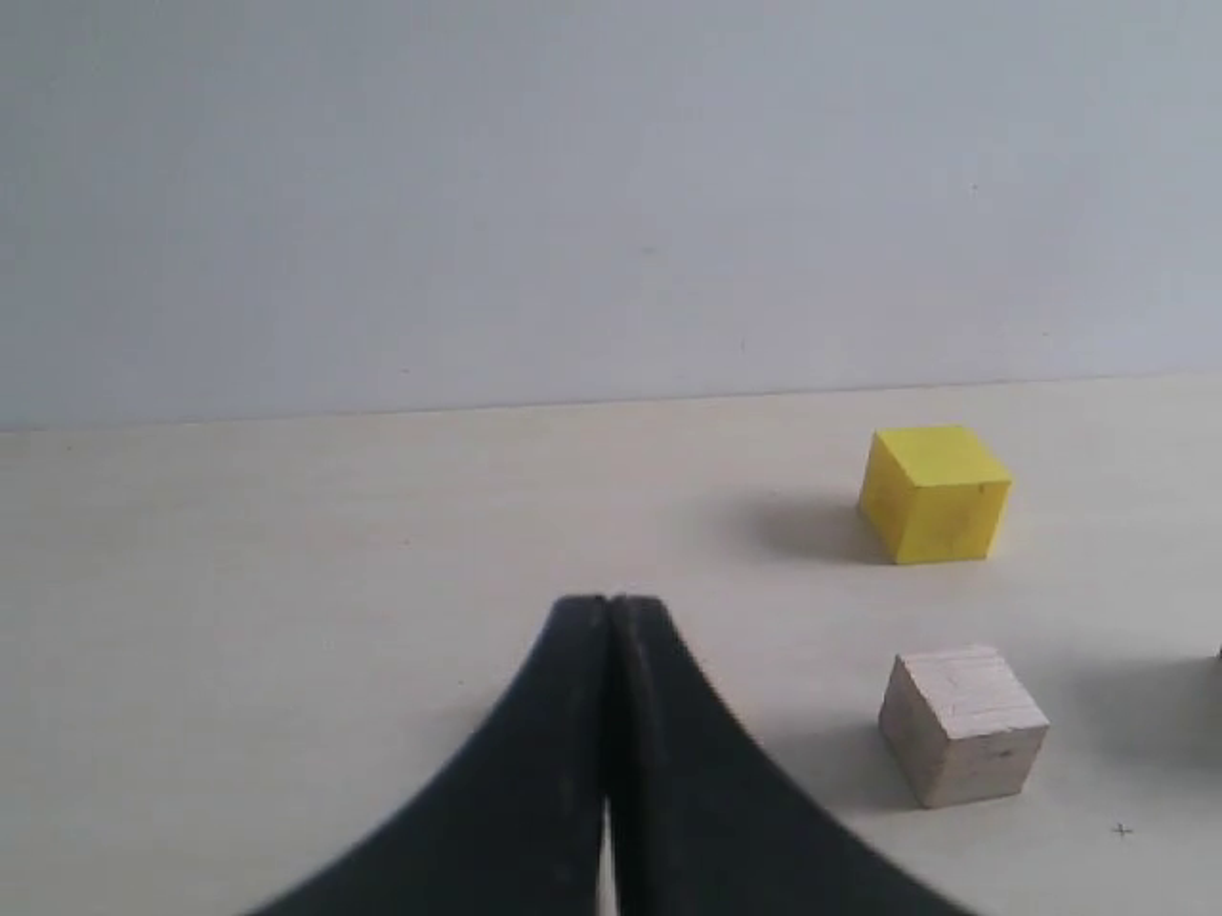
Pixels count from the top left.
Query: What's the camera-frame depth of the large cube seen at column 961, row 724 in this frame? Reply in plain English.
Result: I'd estimate 16.3 inches.
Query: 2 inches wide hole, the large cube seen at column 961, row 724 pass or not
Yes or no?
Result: No.
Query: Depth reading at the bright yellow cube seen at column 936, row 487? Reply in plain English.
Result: Roughly 21.4 inches.
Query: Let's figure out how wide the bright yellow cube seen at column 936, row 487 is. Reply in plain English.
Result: I'd say 3.6 inches.
